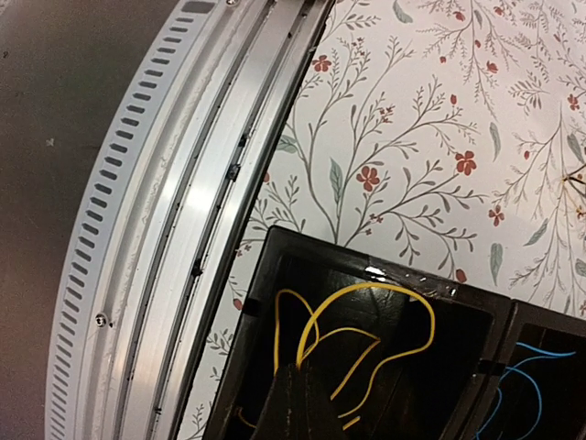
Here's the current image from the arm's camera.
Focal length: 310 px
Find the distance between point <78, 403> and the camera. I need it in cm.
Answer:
19.4
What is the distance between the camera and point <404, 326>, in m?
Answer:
0.122
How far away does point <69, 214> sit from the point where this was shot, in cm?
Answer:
20.7
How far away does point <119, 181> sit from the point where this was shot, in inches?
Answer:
8.2
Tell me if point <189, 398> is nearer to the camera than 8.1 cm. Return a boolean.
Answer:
False
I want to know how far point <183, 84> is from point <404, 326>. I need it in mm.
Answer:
217
